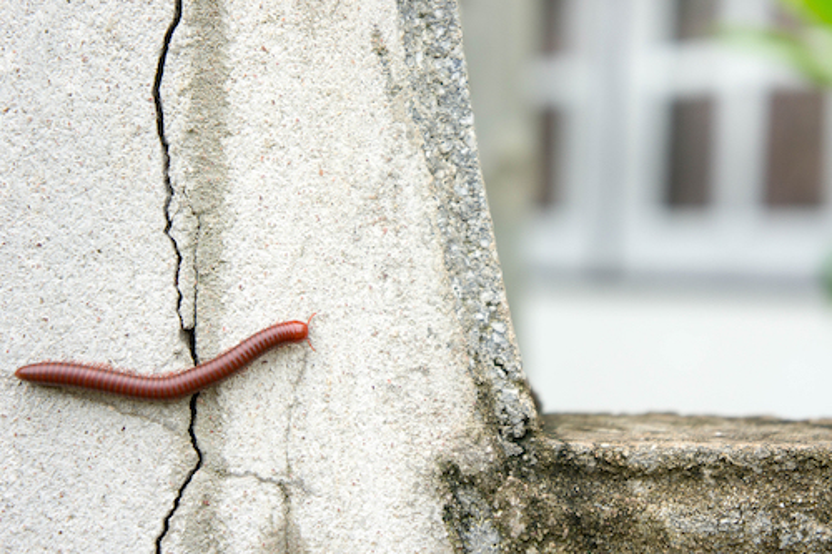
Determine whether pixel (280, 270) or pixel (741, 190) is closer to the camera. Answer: Pixel (280, 270).
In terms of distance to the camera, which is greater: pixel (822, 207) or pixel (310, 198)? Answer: Pixel (822, 207).
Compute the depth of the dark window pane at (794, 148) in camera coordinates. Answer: 229 cm.
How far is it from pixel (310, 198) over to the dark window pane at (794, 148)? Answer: 191 cm.
